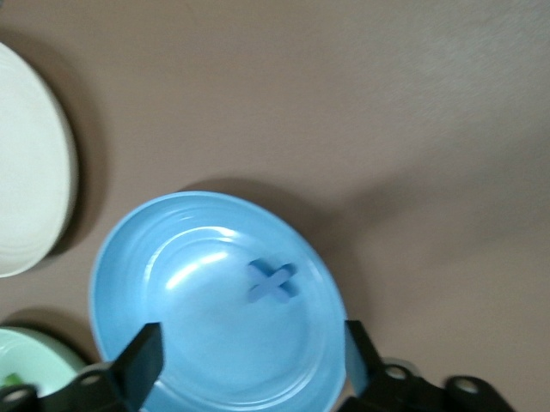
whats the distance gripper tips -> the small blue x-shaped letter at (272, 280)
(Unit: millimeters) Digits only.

69

